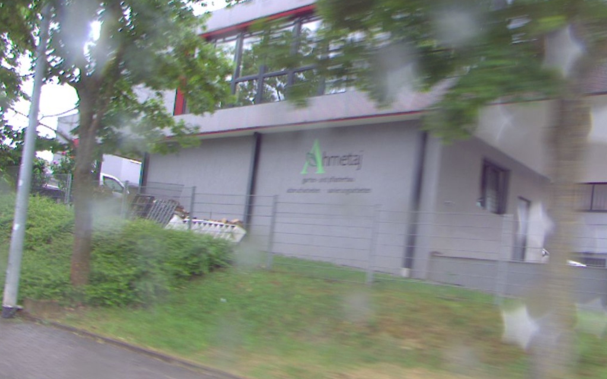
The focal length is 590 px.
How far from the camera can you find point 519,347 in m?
7.52

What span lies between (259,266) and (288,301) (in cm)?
266

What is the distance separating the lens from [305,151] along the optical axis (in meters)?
16.1

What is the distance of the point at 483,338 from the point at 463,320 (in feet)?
1.56

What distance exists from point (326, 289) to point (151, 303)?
3.26 m

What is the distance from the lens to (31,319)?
380 inches

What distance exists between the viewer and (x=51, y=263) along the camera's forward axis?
41.0ft

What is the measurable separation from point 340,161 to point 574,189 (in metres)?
9.77

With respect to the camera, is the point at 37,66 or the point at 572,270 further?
the point at 37,66

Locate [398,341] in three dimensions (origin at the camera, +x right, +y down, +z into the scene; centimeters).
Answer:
(137, 213, 827)

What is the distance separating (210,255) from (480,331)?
6.10 metres

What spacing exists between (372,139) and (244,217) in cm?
457

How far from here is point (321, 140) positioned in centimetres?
1571

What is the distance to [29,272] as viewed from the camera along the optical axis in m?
11.2

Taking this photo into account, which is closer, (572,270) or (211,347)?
(572,270)

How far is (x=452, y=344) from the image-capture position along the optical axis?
7.88 metres

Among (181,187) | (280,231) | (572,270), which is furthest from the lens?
(181,187)

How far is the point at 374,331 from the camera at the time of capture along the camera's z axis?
867 cm

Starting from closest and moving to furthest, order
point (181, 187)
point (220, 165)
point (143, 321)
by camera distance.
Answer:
1. point (143, 321)
2. point (220, 165)
3. point (181, 187)

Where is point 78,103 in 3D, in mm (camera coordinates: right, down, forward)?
(-3879, -1394, 11160)

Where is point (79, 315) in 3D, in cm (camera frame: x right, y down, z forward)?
(-363, 201, 1001)

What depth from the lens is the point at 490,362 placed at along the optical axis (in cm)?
740

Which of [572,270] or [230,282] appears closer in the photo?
[572,270]
